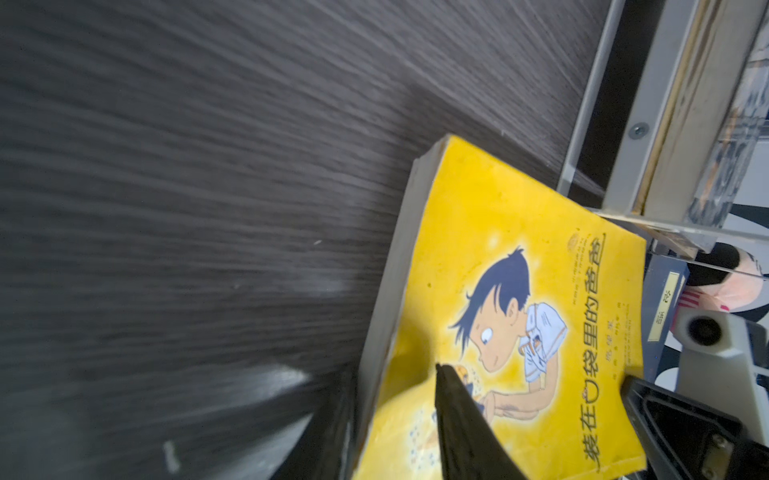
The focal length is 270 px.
fingers to the yellow book forward along the gripper's axis (m): 0.029
lateral gap from the fingertips to the yellow book (m): right 0.050
